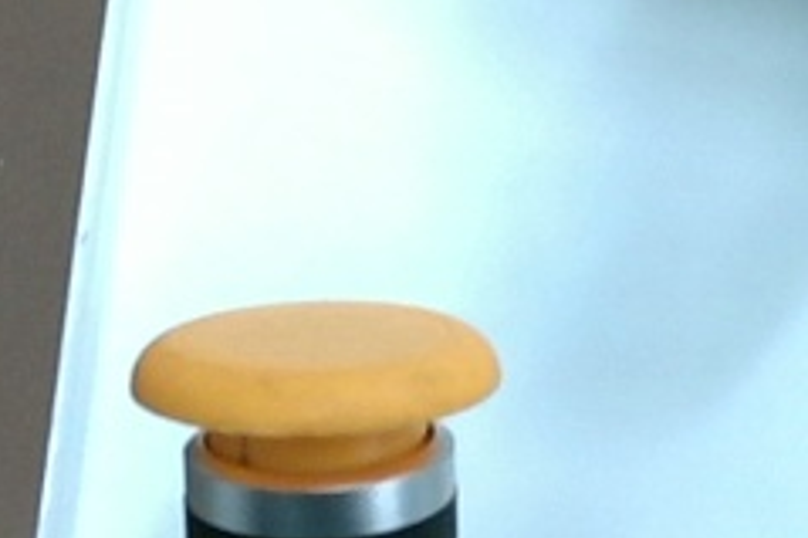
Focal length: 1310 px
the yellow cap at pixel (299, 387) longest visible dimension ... 0.04 m
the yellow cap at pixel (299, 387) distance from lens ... 0.14 m
